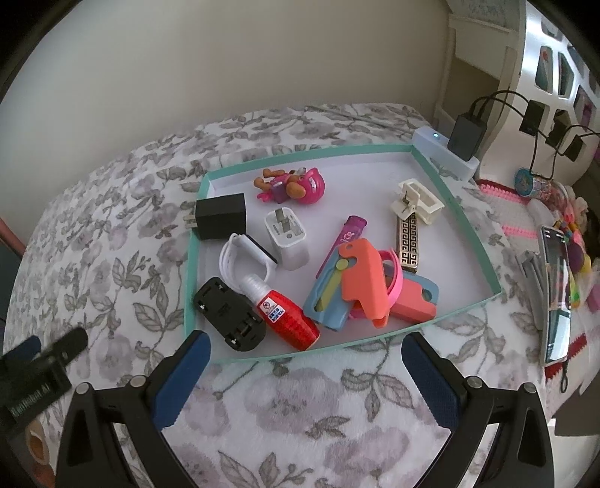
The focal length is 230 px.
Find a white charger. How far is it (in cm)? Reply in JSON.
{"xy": [286, 231], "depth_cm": 19.1}
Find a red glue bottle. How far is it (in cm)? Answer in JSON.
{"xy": [280, 312], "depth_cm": 17.1}
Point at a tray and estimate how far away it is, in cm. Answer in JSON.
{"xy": [361, 176], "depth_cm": 27.6}
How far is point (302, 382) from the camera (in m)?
0.173
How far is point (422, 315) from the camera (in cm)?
17.1
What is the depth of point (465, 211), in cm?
24.4
